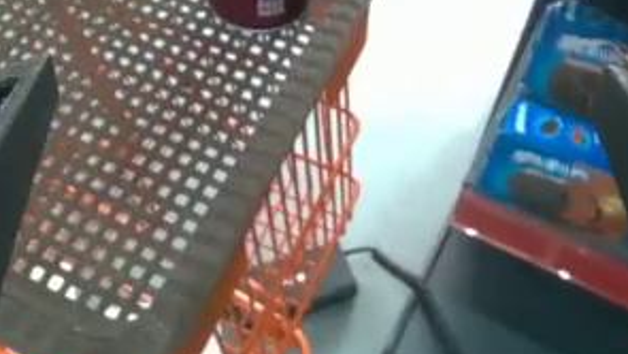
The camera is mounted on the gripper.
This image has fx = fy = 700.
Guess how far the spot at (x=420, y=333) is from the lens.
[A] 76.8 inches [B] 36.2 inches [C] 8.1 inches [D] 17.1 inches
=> B
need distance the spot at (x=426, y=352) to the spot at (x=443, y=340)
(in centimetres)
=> 2.7 centimetres
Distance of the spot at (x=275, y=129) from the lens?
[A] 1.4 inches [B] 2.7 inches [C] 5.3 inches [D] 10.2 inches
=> D
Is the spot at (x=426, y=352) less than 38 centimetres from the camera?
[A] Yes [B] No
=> B
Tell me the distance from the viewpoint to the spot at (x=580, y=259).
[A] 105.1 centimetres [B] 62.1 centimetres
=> B
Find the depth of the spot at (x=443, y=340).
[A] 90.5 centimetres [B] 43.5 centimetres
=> A
